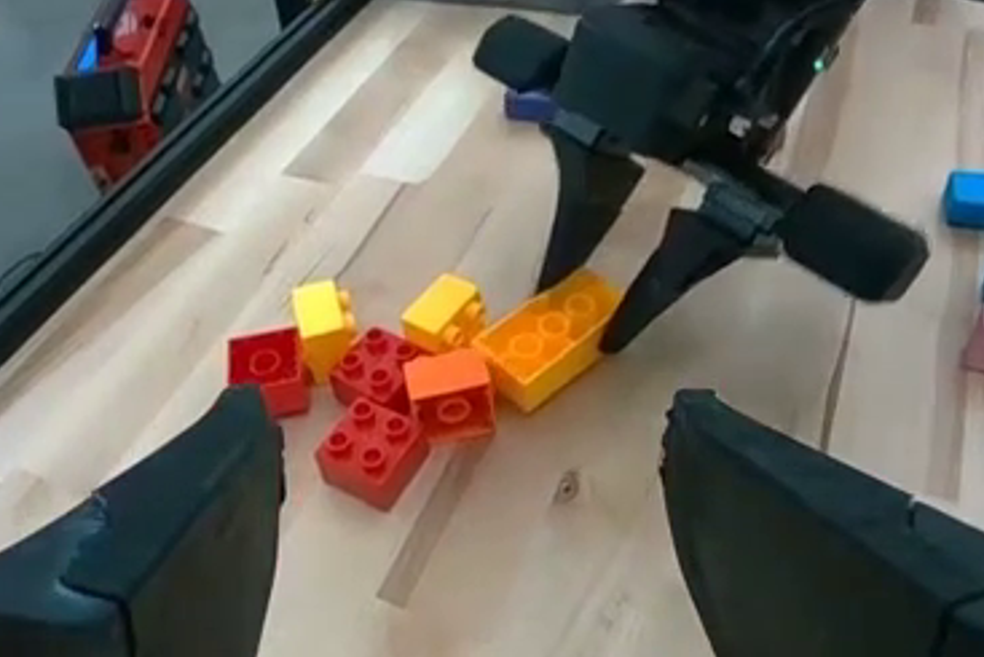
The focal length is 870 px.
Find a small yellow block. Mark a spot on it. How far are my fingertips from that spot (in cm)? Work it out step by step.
Where the fingertips would meet: at (477, 425), depth ≈ 11.0 cm
Small yellow block: at (446, 315), depth ≈ 36.2 cm
Ahead = object depth - fingertip depth = 36.2 - 11.0 = 25.2 cm
Right of the fingertips ≈ 1.1 cm
Down from the fingertips ≈ -0.2 cm
Straight-line distance = √(ahead² + right² + down²) = √(25.2² + 1.1² + (-0.2)²) = 25.2 cm
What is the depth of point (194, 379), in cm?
40.2
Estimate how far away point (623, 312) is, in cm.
35.1
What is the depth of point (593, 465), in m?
0.34
